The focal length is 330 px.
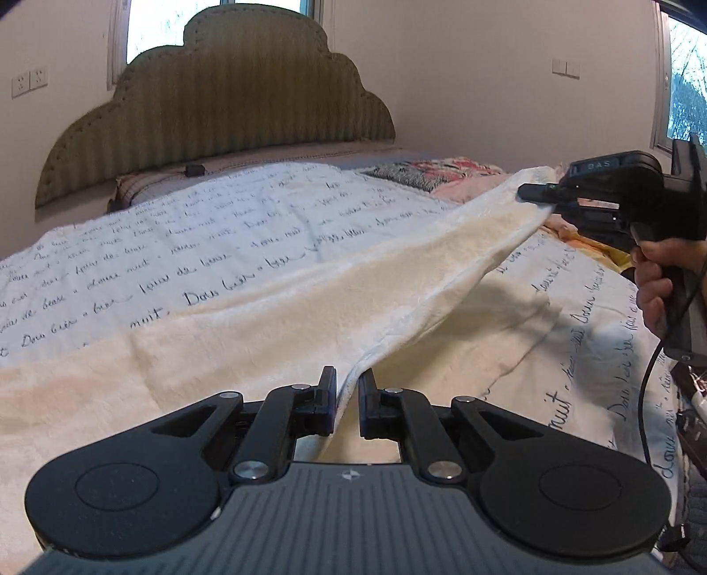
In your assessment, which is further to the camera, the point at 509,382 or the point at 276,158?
the point at 276,158

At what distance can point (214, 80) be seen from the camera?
1146 millimetres

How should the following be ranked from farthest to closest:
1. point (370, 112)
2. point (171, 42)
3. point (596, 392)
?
point (370, 112)
point (171, 42)
point (596, 392)

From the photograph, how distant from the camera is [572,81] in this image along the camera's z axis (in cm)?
120.6

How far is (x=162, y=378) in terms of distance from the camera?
196mm

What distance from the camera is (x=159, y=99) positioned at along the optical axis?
1019mm

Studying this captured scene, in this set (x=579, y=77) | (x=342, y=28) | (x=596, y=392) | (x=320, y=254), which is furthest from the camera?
(x=342, y=28)

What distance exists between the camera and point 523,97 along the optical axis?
57.25 inches

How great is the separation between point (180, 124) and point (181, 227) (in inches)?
40.78

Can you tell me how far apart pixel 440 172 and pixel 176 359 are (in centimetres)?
105.9

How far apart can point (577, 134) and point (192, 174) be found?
189.7 cm

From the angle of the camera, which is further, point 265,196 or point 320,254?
point 265,196

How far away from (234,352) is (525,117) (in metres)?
2.011

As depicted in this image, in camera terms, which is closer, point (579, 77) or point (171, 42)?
point (171, 42)

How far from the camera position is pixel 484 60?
1.496 m

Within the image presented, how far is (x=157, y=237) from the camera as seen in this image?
432mm

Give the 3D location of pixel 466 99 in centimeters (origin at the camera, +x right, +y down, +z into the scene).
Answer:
(74.1, -124.8, 170.8)

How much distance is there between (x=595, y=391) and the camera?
0.211 m

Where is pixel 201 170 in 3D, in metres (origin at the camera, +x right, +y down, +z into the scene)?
(-0.514, -0.444, 1.015)

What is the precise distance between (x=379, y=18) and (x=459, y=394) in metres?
2.331

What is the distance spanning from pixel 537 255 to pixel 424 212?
20.6 cm

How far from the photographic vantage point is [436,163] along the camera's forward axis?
1.197m

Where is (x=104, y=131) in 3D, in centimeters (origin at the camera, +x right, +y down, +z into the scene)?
(-96.7, -65.9, 91.3)
